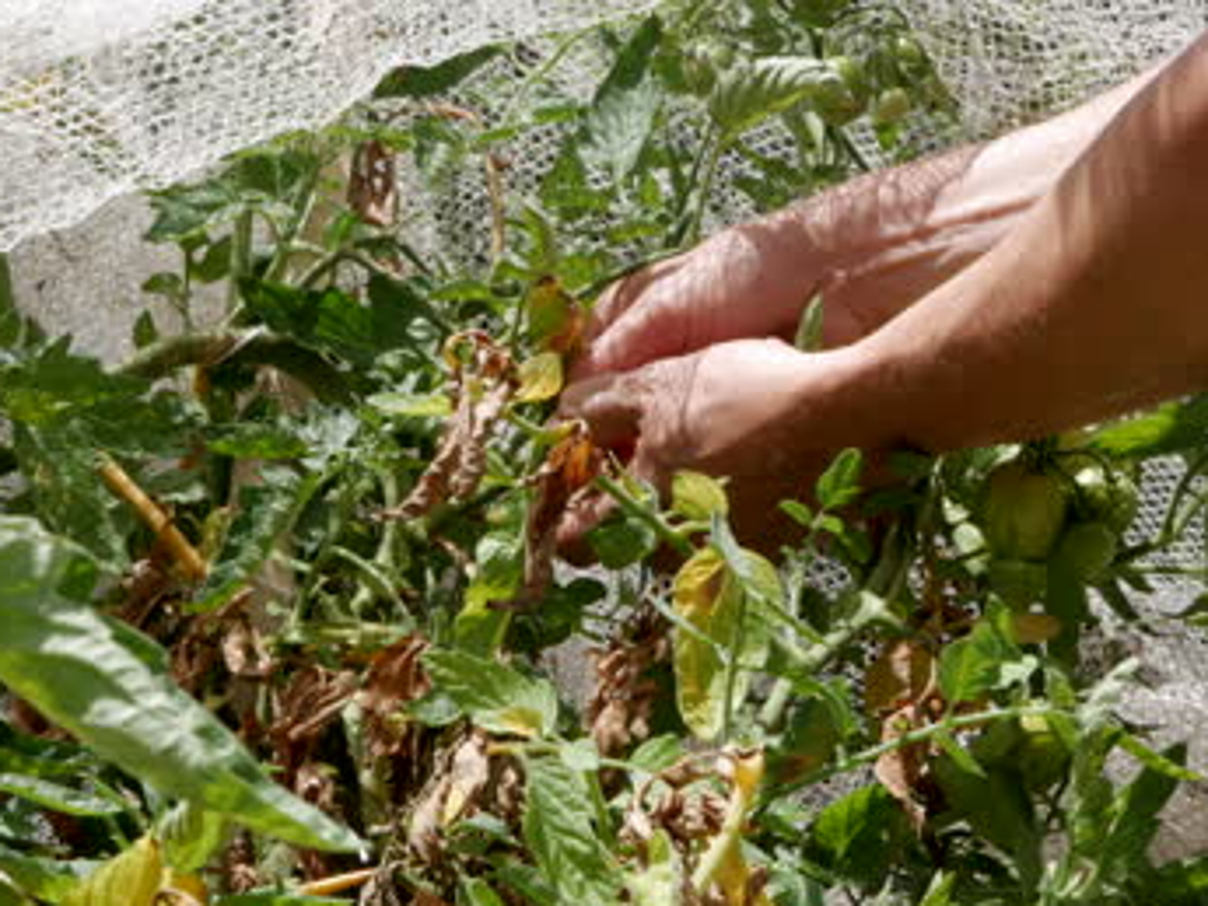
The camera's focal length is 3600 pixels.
The estimate for the length of the sunlit leaf at (495,694) is 0.2 feet.
The estimated depth of the green tomato at (1024,512) from the camera is 5.2 feet.
Looking through the camera, the sunlit leaf at (495,694) is about 4.6 feet away.
